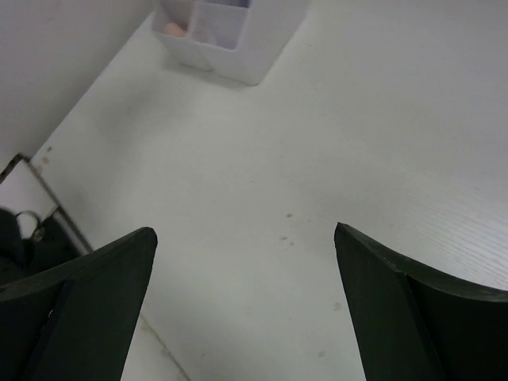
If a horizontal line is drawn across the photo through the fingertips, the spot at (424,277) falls below it.
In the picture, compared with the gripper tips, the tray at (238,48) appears higher.
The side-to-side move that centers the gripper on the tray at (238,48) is 0.6 in to the left.
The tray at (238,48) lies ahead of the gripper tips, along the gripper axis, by 12.1 in.
